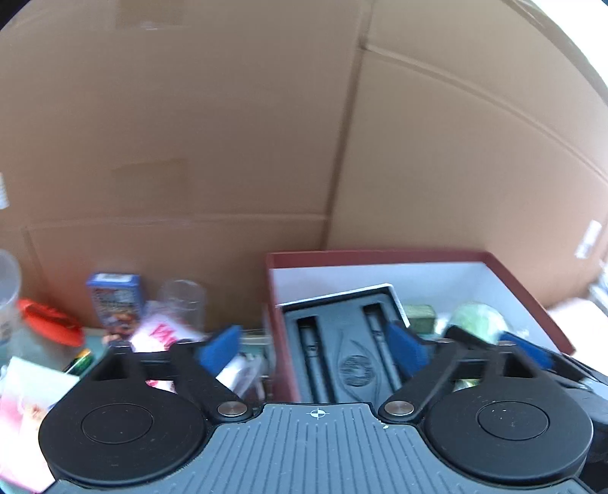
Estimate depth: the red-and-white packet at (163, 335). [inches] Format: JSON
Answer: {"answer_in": 7.9}
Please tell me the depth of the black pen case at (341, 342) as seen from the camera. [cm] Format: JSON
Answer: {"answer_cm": 20.6}
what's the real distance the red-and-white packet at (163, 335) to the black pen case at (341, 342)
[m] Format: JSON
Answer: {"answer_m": 0.142}
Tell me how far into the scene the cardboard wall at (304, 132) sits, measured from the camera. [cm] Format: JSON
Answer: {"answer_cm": 21.6}
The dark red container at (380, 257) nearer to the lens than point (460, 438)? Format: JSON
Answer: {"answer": false}
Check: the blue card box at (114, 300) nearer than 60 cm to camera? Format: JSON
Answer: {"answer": true}
